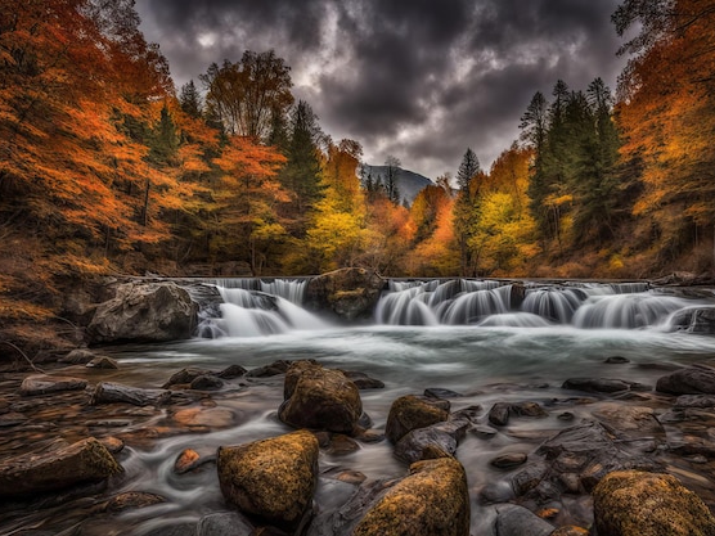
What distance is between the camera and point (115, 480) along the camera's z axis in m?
3.07

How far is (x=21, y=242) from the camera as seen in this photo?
26.1 feet

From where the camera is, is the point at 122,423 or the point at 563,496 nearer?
the point at 563,496

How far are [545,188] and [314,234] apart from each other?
20.2 meters

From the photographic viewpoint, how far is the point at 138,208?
65.5 ft

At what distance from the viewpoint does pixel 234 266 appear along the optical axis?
27.2 metres

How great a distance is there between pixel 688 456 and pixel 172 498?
14.5 ft

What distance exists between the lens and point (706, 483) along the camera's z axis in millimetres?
2795

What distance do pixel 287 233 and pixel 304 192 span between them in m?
4.45

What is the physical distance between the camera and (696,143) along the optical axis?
1319 cm

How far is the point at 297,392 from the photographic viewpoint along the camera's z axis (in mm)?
4464

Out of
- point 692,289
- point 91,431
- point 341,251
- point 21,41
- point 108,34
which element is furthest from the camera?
point 341,251

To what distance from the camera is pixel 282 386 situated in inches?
247

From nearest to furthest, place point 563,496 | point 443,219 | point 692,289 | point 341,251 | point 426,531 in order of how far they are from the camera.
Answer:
1. point 426,531
2. point 563,496
3. point 692,289
4. point 341,251
5. point 443,219

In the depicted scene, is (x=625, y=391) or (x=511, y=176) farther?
(x=511, y=176)

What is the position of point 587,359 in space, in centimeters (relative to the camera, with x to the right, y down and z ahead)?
(528, 209, 848)

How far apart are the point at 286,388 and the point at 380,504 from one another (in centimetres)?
340

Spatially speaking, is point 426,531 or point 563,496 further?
point 563,496

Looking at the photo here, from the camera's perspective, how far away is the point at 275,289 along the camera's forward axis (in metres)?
17.4

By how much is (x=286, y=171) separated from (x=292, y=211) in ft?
10.4

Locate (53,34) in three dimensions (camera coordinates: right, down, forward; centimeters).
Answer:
(-626, -482, 752)

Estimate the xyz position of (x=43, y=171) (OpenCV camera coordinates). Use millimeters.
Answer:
(-6467, -1987, 7508)

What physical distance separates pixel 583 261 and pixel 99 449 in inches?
1229
